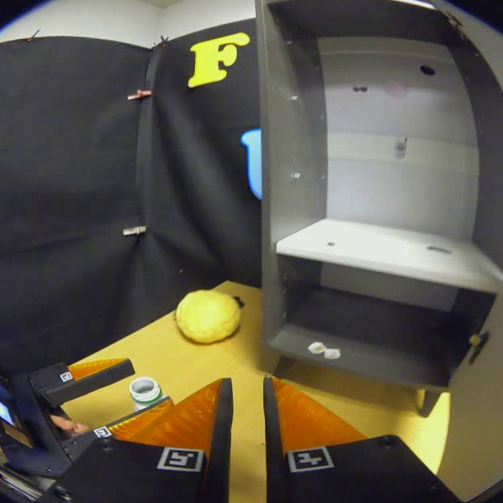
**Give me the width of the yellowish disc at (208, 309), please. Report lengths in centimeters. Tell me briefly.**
The yellowish disc at (208, 309) is approximately 14.9 cm in width.

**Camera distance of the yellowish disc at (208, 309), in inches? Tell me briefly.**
Along the camera's viewing axis, the yellowish disc at (208, 309) is 22.2 in out.

